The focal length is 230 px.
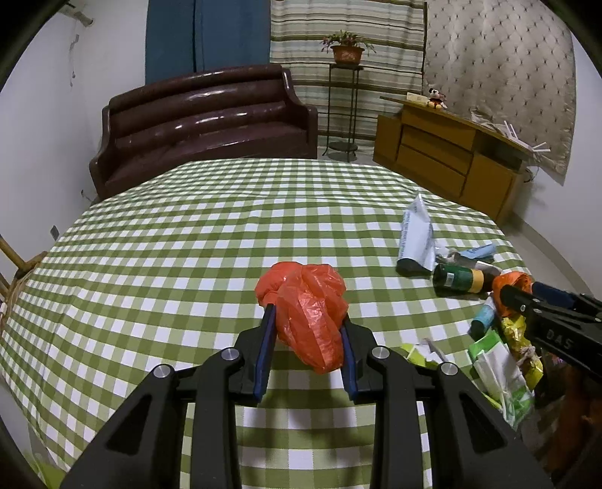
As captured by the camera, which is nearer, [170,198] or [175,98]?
[170,198]

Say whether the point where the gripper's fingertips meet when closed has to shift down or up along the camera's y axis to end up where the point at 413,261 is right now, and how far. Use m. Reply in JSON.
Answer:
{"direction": "up", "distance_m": 0.027}

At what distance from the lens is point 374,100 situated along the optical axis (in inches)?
70.89

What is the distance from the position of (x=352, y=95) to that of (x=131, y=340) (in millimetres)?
2284

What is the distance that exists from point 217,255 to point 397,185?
33.0 centimetres

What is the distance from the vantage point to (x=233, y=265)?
215mm

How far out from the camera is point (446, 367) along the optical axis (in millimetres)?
62

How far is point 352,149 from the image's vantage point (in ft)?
6.61

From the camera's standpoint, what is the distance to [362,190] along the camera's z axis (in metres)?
0.36

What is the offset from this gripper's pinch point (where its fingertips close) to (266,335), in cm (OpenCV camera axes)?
(-1.5, -0.1, -4.1)

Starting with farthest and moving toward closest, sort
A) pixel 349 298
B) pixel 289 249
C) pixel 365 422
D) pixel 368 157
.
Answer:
pixel 368 157 → pixel 289 249 → pixel 349 298 → pixel 365 422

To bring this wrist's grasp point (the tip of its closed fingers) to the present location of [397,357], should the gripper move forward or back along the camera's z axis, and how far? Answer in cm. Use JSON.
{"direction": "back", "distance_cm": 5.9}

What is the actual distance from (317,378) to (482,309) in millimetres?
154

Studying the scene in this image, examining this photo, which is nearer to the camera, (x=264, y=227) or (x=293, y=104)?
(x=264, y=227)

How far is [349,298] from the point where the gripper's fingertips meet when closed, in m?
0.07

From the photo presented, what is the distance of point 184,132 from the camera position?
154.6cm

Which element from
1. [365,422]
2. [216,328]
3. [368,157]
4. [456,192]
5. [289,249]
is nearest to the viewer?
[365,422]

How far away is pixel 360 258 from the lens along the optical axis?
223 millimetres

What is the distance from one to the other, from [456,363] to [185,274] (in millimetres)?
253

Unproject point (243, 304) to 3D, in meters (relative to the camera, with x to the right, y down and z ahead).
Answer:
(-0.050, 0.042, 0.181)

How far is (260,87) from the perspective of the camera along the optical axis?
173.9 centimetres

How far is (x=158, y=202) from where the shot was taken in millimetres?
315

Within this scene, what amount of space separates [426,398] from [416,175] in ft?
6.33

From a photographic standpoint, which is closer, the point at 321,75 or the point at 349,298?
the point at 349,298

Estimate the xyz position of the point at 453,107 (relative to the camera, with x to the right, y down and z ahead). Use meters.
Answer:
(1.322, -1.292, 1.428)

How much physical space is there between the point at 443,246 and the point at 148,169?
5.456 ft

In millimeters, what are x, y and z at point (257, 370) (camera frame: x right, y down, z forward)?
(-16, 40, 71)
